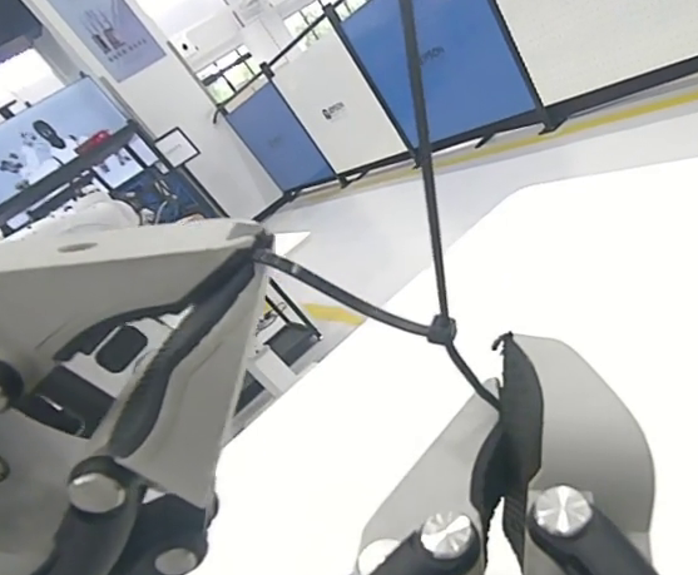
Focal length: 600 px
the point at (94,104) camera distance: 188.3 inches.
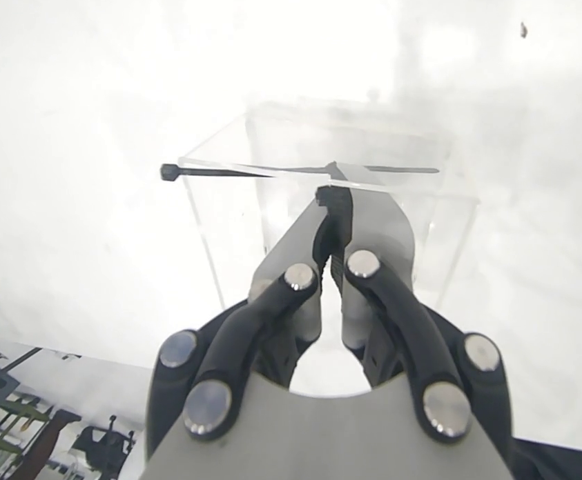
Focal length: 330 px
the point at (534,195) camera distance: 4.4 inches.
